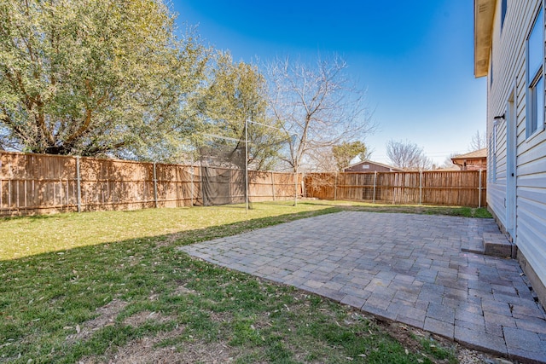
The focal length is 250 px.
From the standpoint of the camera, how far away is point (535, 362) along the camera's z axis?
52.9 inches

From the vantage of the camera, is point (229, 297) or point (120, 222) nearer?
point (229, 297)

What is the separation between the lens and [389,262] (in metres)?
3.03

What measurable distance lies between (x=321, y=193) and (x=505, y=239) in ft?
35.7

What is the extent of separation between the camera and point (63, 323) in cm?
168

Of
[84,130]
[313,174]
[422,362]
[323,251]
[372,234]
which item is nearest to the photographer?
[422,362]

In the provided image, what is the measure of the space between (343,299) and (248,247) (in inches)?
74.9

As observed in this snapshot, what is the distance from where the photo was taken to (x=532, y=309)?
1.87m

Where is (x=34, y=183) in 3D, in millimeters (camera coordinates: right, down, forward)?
(-6057, 43, 6250)

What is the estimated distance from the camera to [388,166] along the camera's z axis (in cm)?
2294

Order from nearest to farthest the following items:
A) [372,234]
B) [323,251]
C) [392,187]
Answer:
[323,251], [372,234], [392,187]

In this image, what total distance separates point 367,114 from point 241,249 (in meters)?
10.5

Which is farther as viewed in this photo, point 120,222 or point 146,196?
point 146,196

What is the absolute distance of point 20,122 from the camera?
20.0 ft

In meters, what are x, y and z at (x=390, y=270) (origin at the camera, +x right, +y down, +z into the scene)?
(1.30, 0.99, 2.73)

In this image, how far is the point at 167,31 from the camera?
774 cm

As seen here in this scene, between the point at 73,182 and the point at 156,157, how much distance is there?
7.52 feet

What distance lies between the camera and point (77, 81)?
19.6 ft

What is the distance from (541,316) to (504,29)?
4775 mm

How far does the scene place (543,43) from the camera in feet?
6.68

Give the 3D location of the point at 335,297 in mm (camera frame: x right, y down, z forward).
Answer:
(531, 983, 2084)

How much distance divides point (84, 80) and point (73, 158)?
2254mm

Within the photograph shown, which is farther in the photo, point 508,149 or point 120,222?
point 120,222
